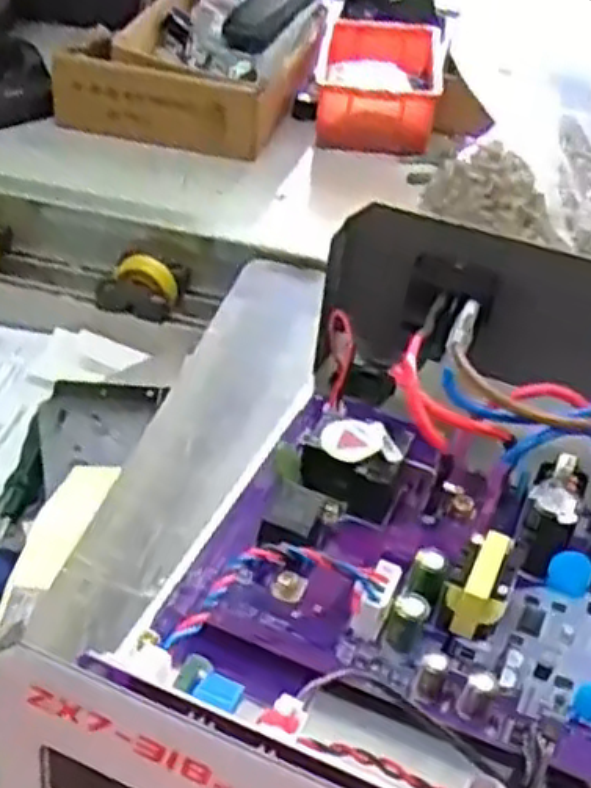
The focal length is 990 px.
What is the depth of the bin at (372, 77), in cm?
82.5
